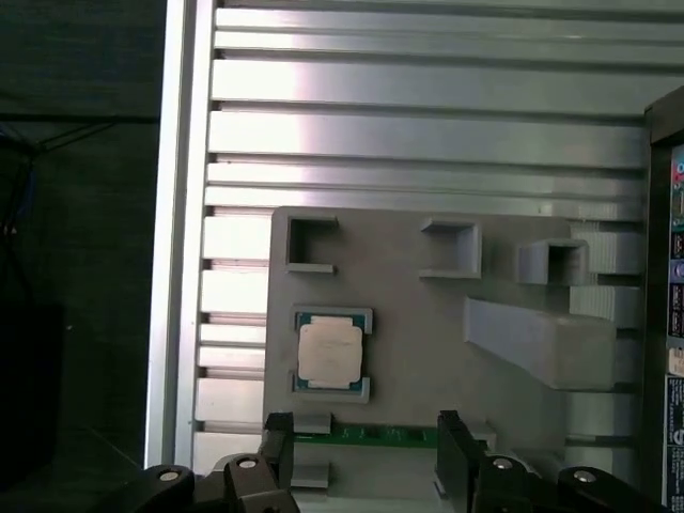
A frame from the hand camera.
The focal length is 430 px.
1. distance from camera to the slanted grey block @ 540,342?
The depth is 17.3 cm.
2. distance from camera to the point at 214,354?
The depth is 31.3 cm.
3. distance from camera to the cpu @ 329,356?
The depth is 29.0 cm.
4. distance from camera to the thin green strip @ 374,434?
The depth is 28.9 cm.
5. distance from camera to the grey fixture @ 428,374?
The depth is 30.4 cm.
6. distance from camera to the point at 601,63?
The depth is 31.6 cm.
